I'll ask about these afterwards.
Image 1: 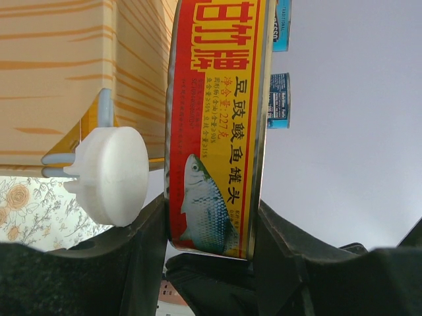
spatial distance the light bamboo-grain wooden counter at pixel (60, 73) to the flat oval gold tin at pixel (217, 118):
63 mm
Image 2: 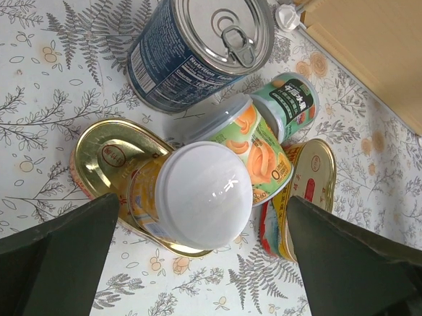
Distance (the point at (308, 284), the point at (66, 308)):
95 mm
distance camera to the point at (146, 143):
225 mm
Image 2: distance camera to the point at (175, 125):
287 mm
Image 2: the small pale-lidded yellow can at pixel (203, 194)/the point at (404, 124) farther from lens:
the point at (404, 124)
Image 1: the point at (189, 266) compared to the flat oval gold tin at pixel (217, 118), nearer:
the flat oval gold tin at pixel (217, 118)
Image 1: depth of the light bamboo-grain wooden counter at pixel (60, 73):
97 mm
